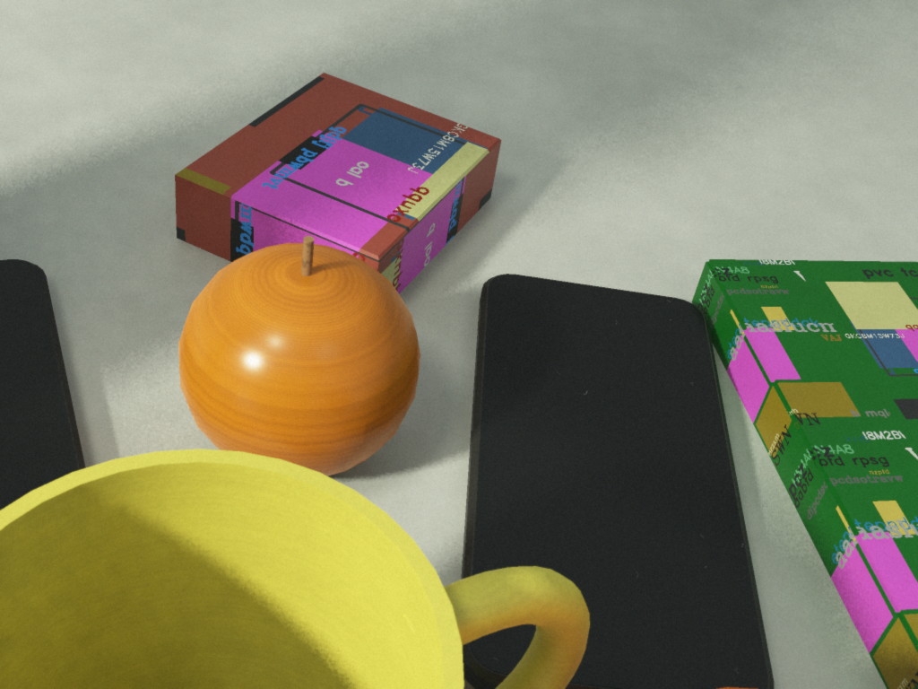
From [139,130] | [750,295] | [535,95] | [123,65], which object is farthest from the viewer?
[535,95]

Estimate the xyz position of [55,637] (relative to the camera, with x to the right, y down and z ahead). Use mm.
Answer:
(-71, 51, 197)

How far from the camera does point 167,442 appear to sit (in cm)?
29.9

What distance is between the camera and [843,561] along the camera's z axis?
29.0 cm

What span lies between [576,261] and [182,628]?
0.214 meters

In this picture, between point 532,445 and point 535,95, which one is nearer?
point 532,445

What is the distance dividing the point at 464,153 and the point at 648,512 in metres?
0.148

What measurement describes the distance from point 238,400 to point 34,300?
0.096 metres

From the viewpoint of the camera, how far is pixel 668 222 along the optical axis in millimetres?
416

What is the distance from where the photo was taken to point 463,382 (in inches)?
13.12

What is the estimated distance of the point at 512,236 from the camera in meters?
0.394

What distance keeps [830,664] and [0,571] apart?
195 mm

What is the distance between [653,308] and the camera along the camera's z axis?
36.0cm

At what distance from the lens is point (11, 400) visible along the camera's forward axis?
0.955ft

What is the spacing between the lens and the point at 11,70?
1.416ft

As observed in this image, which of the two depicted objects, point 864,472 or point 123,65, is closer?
point 864,472

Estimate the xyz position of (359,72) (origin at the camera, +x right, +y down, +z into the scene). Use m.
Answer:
(-0.041, -0.114, 0.470)
